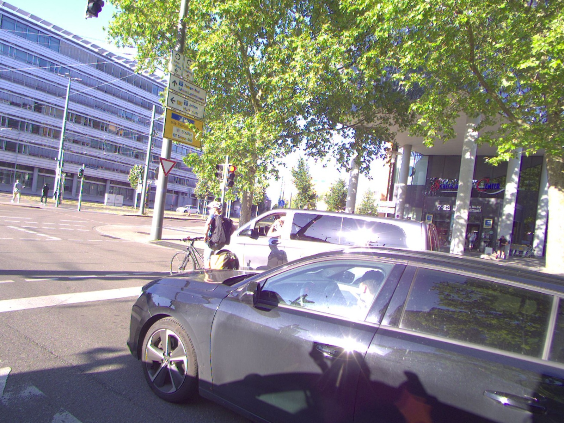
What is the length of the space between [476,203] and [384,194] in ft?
32.2

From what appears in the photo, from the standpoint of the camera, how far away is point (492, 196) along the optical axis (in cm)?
3560

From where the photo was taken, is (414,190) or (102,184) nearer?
(414,190)

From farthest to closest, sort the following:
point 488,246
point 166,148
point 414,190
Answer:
point 166,148 → point 414,190 → point 488,246

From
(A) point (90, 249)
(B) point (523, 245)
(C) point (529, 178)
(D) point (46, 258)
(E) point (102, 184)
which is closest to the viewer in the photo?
(D) point (46, 258)

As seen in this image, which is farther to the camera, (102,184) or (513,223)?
(102,184)

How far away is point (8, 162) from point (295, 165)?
43.3 meters

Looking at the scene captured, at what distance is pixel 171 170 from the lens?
14757 millimetres

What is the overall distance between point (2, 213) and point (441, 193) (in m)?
37.7

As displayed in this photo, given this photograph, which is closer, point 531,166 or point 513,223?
point 513,223

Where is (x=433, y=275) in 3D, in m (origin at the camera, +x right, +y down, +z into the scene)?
(0.86, 0.35, 2.00)

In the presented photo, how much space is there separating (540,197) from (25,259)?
38810mm

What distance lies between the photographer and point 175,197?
78.5 meters

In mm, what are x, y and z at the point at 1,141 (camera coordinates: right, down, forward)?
(-40869, -9758, 49520)

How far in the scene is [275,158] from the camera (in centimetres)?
1609

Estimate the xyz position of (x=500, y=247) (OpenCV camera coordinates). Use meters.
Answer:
(16.80, 2.67, 27.35)

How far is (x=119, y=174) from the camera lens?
212 ft

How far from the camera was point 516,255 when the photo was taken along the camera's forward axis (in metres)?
31.4

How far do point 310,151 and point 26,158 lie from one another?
1974 inches

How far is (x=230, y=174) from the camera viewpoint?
12.9 m

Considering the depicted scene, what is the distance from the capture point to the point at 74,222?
728 inches

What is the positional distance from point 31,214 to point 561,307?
23.3 metres

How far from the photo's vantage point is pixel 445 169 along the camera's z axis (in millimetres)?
40285
